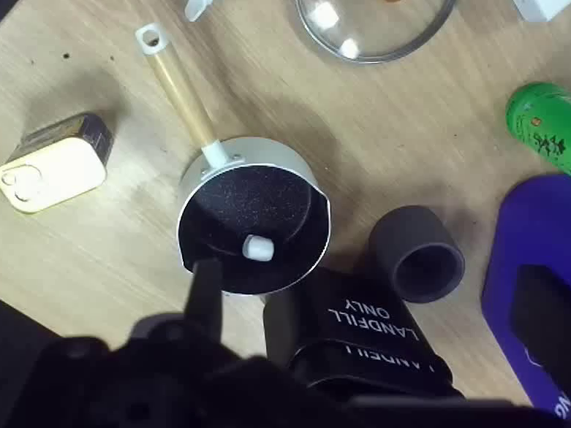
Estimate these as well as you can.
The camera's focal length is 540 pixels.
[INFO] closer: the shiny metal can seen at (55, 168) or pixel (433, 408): pixel (433, 408)
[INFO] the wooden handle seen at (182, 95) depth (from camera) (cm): 48
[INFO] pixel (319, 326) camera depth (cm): 54
